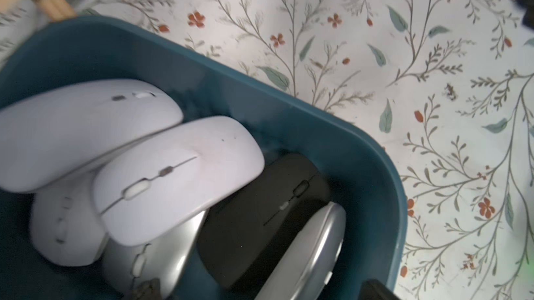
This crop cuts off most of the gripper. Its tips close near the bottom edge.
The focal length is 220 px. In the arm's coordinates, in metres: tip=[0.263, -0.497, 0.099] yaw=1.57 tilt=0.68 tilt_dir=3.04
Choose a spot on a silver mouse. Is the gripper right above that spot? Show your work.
Silver mouse: pixel (296, 277)
Spot straight below the gripper: (250, 261)
Offset right in the image ≈ 0.025 m
Offset up in the image ≈ -0.002 m
Image right, in the arm's axes = (cos(yaw), sin(yaw)) = (cos(1.57), sin(1.57)) = (0.001, 1.000)
Image up, in the arm's axes = (-sin(yaw), cos(yaw)) = (-1.000, 0.001)
Move = offset right × image right + offset up × image up = 0.025 × (0.001, 1.000) + (-0.002) × (-1.000, 0.001) = (0.002, 0.025) m
Goal = tip + move = (0.263, -0.497) + (0.002, 0.025) = (0.265, -0.472) m
Length of the move = √(0.002² + 0.025²) = 0.025 m
Lined up (within 0.02 m)? 0.025 ≥ 0.02, so no
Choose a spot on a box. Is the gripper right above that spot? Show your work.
Box: pixel (366, 161)
Spot straight below the gripper: (250, 261)
Offset right in the image ≈ 0.069 m
Offset up in the image ≈ 0.060 m
Image right, in the arm's axes = (cos(yaw), sin(yaw)) = (cos(1.57), sin(1.57)) = (0.001, 1.000)
Image up, in the arm's axes = (-sin(yaw), cos(yaw)) = (-1.000, 0.001)
Move = offset right × image right + offset up × image up = 0.069 × (0.001, 1.000) + 0.060 × (-1.000, 0.001) = (-0.060, 0.069) m
Goal = tip + move = (0.263, -0.497) + (-0.060, 0.069) = (0.203, -0.428) m
Length of the move = √((-0.060)² + 0.069²) = 0.091 m
Lined up (within 0.02 m)? 0.091 ≥ 0.02, so no
